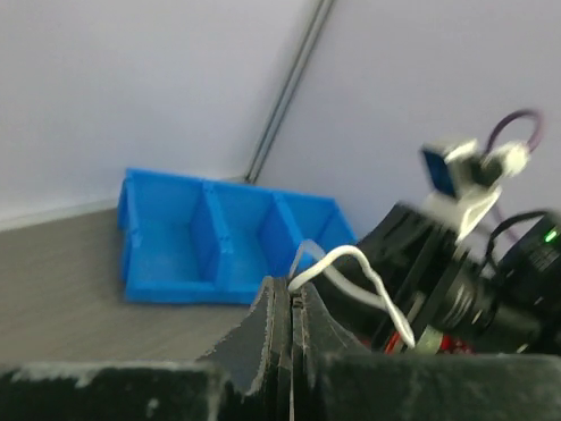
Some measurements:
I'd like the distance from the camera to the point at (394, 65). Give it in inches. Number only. 35.0
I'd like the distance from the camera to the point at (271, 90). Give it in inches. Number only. 41.2
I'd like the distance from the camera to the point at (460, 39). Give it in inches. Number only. 31.3
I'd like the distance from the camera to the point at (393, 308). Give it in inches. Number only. 11.4
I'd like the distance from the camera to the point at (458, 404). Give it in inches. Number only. 1.2
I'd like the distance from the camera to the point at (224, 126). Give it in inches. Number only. 40.0
